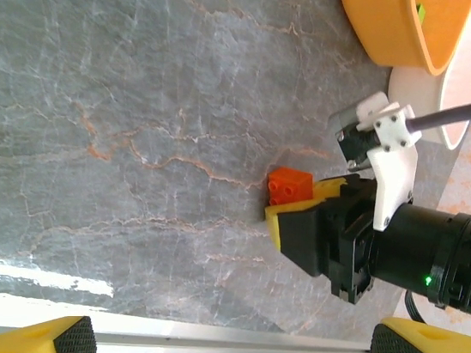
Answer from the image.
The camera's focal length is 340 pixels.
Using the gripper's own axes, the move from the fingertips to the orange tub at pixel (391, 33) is 13.3 cm right, 8.0 cm up and 25.1 cm forward.
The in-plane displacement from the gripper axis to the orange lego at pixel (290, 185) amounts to 4.6 cm right and 3.1 cm down.
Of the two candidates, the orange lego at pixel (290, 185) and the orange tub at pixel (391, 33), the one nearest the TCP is the orange lego.
